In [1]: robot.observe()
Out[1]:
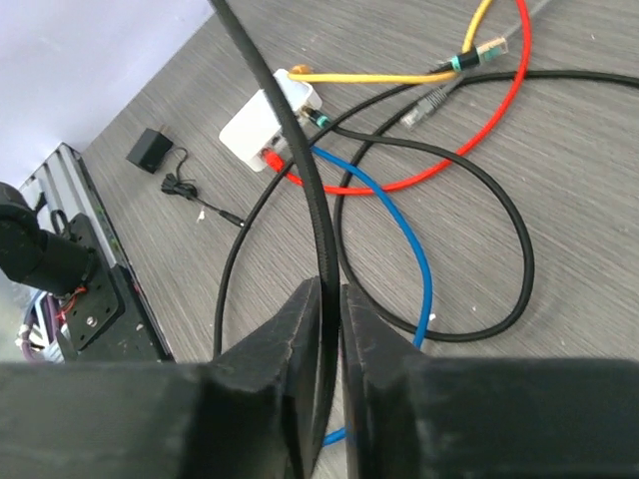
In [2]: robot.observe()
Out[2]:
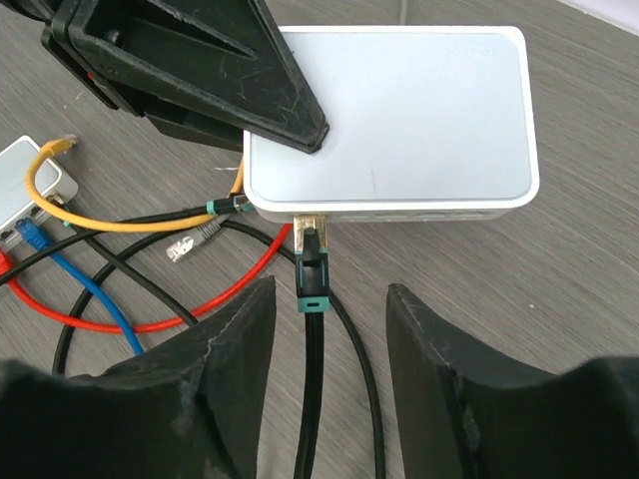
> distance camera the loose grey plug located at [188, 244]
Approx. 330 mm.
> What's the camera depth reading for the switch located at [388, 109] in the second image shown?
Approx. 154 mm.
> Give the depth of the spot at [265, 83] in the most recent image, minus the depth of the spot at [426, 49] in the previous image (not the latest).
-264 mm.
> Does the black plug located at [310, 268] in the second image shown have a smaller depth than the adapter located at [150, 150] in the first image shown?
Yes.
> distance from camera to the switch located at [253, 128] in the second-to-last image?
Approx. 453 mm.
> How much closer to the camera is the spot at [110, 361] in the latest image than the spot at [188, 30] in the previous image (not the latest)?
420 mm.
